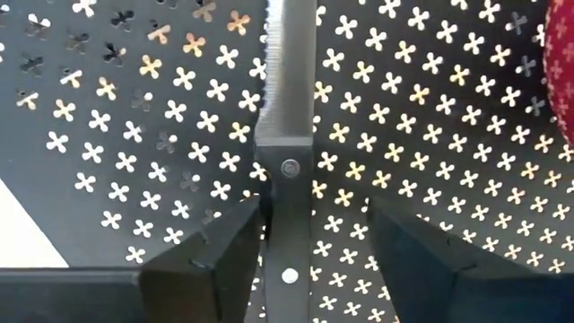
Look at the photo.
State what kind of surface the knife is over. The knife is over a dark surface perforated with small cross-shaped holes.
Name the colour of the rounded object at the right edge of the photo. The rounded object at the right edge is red.
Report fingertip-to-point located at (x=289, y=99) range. Around 4.4 centimeters.
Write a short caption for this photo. Knife between gripper jaws
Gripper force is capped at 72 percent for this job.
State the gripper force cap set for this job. The gripper force cap is 72 percent.
